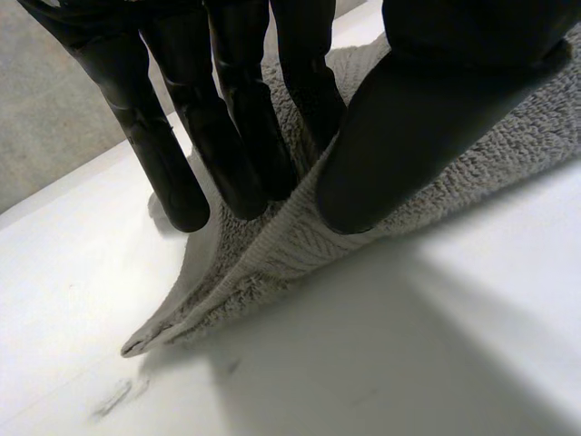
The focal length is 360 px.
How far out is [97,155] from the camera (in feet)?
2.033

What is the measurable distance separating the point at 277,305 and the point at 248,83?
0.087 metres

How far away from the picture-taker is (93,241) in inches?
11.41

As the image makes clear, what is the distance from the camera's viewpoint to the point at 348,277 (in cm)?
13.8

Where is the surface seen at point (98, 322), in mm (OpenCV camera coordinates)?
(-105, 55, 193)

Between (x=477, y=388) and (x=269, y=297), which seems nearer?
(x=477, y=388)

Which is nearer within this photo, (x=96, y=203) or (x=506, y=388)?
(x=506, y=388)

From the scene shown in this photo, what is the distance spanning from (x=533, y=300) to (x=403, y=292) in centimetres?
3.8

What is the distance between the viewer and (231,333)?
0.462ft

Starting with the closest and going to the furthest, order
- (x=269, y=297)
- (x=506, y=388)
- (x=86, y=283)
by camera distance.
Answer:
(x=506, y=388)
(x=269, y=297)
(x=86, y=283)

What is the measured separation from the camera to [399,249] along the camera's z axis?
0.139 meters

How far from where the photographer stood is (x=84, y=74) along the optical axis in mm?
569

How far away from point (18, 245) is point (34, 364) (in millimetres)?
254

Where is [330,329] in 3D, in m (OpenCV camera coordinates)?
(0.014, 0.038, 0.124)

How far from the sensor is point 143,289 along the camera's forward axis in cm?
19.9

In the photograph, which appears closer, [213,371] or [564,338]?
[564,338]

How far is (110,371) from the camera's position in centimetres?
15.7

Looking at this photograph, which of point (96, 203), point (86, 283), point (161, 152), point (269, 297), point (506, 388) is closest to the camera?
point (506, 388)

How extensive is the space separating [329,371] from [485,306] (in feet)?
0.174

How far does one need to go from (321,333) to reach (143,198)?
0.811 feet

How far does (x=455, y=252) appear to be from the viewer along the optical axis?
129 millimetres

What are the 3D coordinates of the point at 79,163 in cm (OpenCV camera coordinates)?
(-36.8, -9.9, 61.4)
